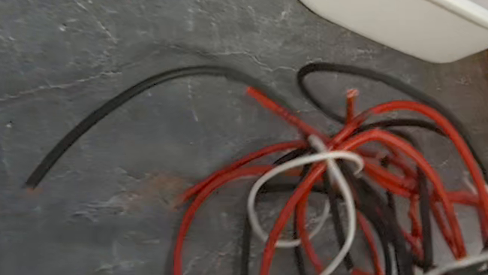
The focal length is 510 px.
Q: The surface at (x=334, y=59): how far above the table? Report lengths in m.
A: 0.000
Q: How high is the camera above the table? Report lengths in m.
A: 0.194
